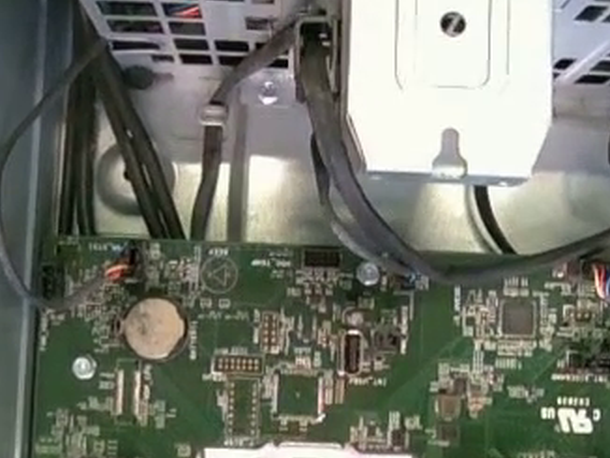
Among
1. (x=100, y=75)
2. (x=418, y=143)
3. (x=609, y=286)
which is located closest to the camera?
(x=418, y=143)

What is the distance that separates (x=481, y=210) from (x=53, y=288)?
148 mm

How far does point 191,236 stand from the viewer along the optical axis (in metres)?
0.263

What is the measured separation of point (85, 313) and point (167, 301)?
29mm

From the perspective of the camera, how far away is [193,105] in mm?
275

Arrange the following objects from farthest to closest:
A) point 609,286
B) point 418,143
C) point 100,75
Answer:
1. point 100,75
2. point 609,286
3. point 418,143

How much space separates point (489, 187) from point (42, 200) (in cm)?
15.7

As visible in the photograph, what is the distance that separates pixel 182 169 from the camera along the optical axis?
27.2 cm

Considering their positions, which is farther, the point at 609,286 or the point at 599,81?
the point at 599,81

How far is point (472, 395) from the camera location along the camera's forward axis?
0.817 feet

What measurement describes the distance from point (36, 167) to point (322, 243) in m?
0.101

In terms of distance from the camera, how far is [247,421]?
0.802 ft

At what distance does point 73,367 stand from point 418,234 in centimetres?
12.9

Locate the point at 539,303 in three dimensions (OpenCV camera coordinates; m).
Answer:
(0.080, 0.026, 0.254)

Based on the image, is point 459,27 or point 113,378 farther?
point 113,378

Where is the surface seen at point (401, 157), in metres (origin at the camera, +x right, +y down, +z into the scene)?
(0.022, -0.016, 0.175)

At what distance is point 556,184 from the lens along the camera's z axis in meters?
0.274

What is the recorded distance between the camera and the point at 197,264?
25.1 centimetres

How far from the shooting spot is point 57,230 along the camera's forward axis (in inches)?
10.22

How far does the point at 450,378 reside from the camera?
0.250 m

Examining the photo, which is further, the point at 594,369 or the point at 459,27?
the point at 594,369

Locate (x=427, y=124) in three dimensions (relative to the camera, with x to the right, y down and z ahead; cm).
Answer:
(2.8, -2.4, 17.6)

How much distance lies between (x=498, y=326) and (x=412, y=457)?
0.053 metres
